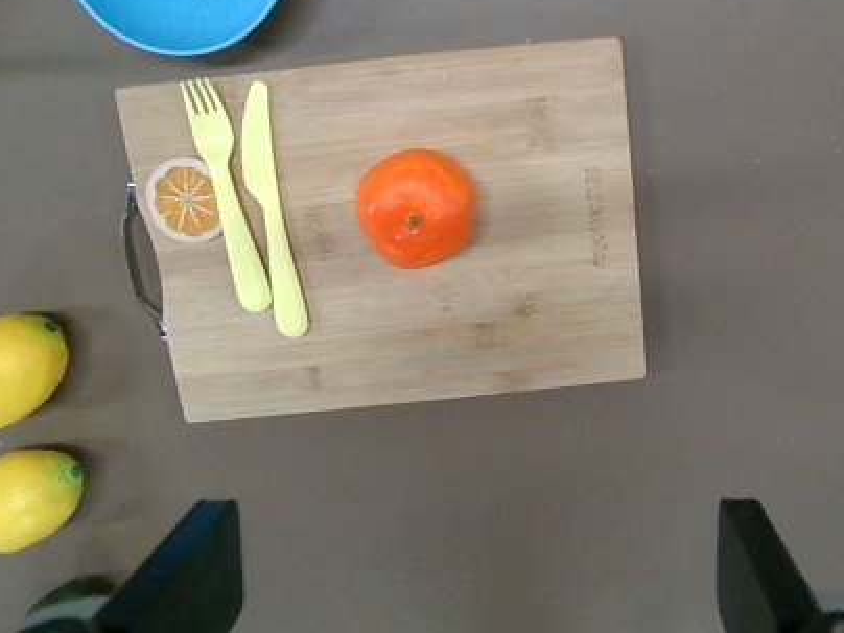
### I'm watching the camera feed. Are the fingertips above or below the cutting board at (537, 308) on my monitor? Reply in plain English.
The fingertips appear below the cutting board at (537, 308) in the picture.

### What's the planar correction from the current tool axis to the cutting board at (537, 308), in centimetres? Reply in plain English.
In the end effector's frame, pointing the fingers straight at the cutting board at (537, 308) calls for a shift of 1.3 centimeters right and 3.9 centimeters down.

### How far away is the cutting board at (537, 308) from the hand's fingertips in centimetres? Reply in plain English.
The distance separating the cutting board at (537, 308) from the fingertips is 39.6 centimeters.

